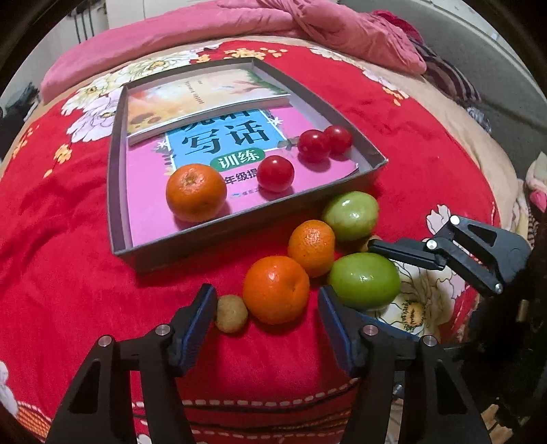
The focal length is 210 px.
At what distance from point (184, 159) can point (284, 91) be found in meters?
0.169

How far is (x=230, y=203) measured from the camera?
15.8 centimetres

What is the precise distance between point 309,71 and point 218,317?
403mm

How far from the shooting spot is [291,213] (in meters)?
0.153

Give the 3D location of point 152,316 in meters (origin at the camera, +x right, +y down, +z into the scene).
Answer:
(-0.075, 0.054, 0.114)

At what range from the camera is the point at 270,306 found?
11.1cm

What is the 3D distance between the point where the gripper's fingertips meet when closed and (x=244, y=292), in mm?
19

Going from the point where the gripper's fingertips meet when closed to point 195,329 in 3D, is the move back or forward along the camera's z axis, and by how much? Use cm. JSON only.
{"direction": "back", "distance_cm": 4.8}

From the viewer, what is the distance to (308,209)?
16.0 cm

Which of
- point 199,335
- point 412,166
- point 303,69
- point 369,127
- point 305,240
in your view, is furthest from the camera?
point 303,69

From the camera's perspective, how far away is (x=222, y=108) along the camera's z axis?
204 millimetres

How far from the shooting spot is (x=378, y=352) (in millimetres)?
62

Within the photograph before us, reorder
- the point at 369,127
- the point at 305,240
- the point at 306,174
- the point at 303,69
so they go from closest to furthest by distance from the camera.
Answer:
the point at 305,240 → the point at 306,174 → the point at 369,127 → the point at 303,69

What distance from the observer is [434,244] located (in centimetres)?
11.1

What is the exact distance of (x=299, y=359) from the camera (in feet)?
0.396

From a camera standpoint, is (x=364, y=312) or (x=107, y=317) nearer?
(x=107, y=317)

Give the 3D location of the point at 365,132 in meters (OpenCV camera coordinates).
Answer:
(0.126, -0.133, 0.232)

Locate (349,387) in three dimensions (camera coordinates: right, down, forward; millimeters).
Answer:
(58, 111, 115)

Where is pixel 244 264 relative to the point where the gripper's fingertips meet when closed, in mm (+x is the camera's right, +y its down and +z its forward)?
(-17, -14, 11)

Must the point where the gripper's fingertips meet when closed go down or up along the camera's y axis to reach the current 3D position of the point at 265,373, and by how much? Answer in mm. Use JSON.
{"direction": "down", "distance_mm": 54}

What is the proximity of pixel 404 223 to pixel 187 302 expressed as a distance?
0.650 feet

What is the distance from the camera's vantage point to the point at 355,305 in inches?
5.15

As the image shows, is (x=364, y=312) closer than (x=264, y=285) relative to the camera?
No

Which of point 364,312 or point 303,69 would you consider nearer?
point 364,312

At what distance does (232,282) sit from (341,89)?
34.0cm

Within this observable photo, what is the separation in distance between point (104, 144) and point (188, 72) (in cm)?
18.2

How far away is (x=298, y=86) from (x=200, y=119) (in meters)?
0.135
